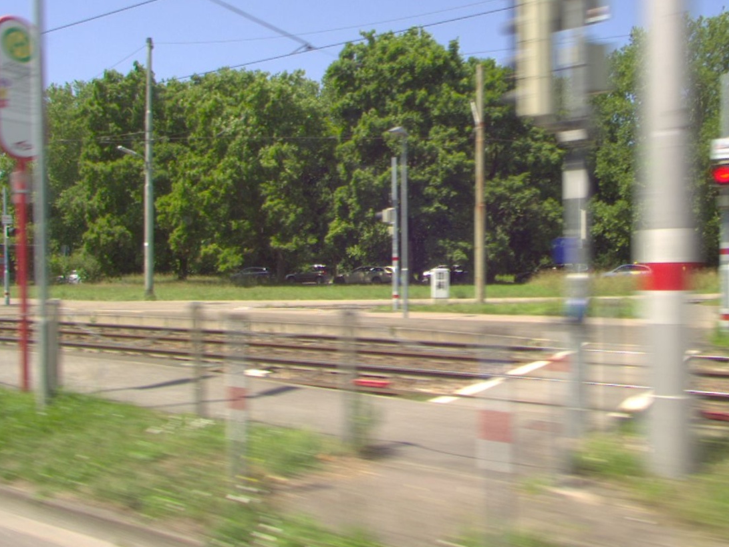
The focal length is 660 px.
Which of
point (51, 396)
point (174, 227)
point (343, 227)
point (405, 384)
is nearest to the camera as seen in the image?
point (51, 396)

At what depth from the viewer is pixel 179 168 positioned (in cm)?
4662

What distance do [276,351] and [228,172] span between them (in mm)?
29906

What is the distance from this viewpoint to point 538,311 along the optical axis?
17.9 m

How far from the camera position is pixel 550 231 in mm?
38559

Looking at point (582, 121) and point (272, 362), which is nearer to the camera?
point (582, 121)

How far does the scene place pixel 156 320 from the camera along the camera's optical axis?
705 inches

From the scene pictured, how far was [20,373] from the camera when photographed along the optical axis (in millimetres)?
8465

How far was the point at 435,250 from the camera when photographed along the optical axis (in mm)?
39487

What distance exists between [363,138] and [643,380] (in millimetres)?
32573

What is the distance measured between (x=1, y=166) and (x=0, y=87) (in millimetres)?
81119

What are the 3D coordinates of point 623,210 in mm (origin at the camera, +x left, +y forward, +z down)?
(-23709, 58159, -5585)

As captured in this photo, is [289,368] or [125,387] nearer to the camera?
[125,387]

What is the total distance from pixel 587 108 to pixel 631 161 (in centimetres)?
5779

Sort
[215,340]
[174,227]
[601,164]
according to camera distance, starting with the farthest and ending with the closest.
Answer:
[601,164] > [174,227] > [215,340]

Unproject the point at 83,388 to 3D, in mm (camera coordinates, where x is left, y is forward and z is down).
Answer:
(2743, 6759, 1089)

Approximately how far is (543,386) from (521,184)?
101ft

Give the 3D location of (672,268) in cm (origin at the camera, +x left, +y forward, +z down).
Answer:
(-186, 382, -3)

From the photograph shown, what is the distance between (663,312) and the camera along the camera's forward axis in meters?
3.88

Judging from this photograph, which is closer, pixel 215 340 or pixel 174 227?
pixel 215 340

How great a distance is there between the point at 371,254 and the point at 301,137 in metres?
24.2

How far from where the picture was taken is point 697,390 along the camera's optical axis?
741cm

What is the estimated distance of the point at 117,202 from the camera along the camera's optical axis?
5184cm
